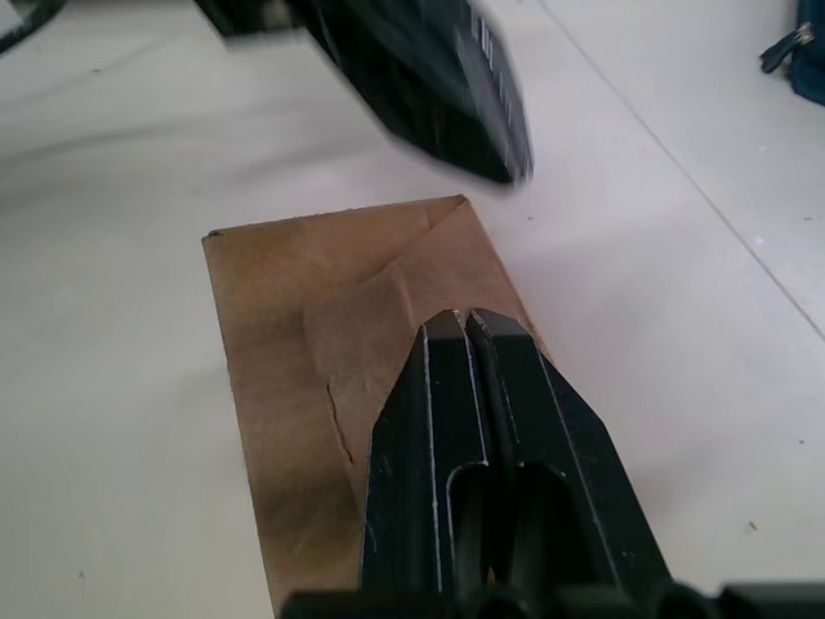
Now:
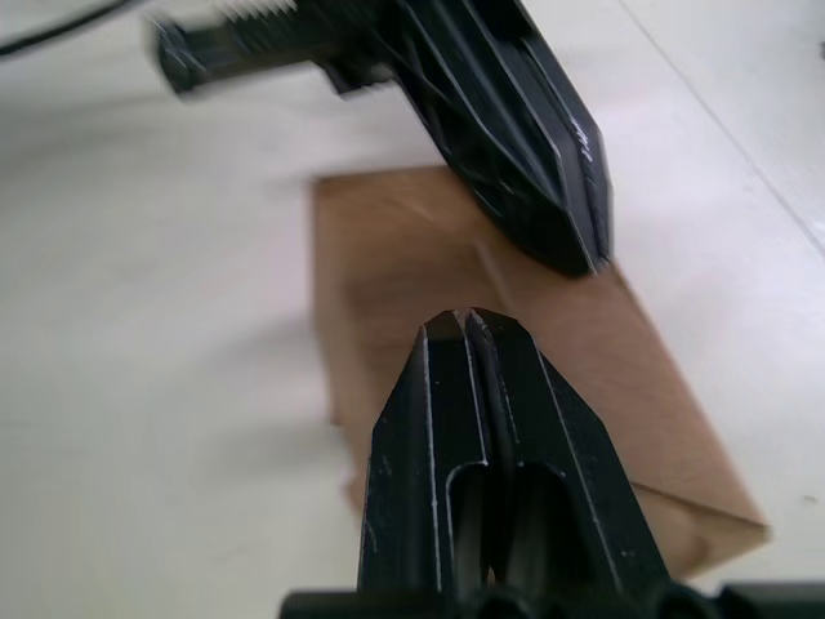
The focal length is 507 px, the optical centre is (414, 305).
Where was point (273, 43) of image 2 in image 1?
moved
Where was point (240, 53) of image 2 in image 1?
moved
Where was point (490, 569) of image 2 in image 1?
on the gripper
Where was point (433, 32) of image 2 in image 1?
moved
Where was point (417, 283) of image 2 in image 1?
[313, 336]
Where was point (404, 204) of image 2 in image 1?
[301, 254]
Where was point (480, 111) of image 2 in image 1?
moved
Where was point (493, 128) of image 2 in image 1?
moved
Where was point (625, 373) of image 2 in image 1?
hidden
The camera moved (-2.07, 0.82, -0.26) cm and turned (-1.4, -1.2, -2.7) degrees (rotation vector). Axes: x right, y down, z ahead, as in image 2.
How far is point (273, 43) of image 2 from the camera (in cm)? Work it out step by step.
Match in image 1: it moved, so can't triangulate
Depth by eye ≈ 11.5 cm
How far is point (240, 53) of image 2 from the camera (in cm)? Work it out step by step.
Match in image 1: it moved, so can't triangulate
Depth by eye ≈ 11.4 cm
